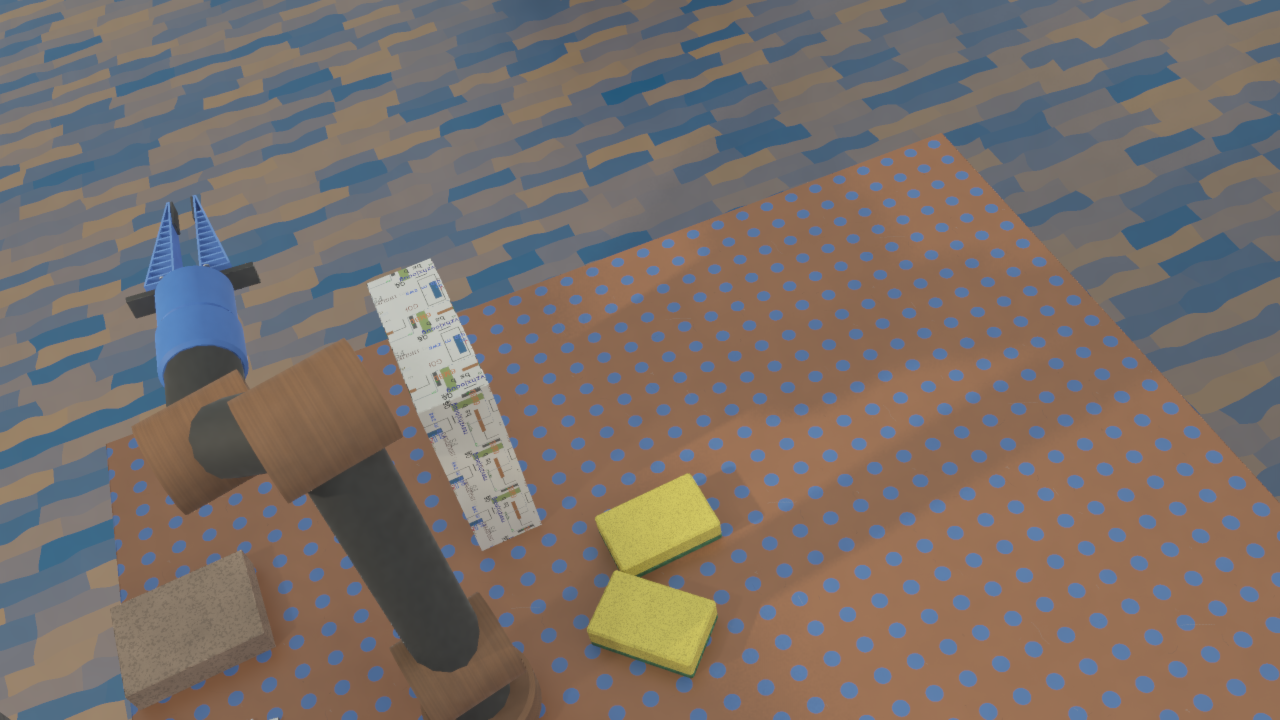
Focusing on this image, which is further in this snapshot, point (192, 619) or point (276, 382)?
point (192, 619)

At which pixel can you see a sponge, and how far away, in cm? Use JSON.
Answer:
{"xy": [653, 623], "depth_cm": 96.7}

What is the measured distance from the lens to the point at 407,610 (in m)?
0.805

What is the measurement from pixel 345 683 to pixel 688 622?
302 millimetres

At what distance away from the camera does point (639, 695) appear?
0.957 meters

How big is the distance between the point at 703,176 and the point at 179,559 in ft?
5.169

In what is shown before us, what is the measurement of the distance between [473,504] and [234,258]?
1.679m

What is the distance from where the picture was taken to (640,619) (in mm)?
970

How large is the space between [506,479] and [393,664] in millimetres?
187

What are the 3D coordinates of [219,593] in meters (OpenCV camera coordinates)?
(-0.376, 0.209, 1.039)

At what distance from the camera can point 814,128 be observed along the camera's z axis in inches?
98.55

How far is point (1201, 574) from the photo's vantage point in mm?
959

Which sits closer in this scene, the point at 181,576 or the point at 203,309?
the point at 203,309

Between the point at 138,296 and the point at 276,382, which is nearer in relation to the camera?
the point at 276,382

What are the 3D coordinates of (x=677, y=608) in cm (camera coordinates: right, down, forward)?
(3.1, 20.8, 97.2)

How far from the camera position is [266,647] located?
3.360 feet

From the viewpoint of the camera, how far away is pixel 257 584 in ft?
3.503

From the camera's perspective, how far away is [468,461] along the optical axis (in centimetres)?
96.6
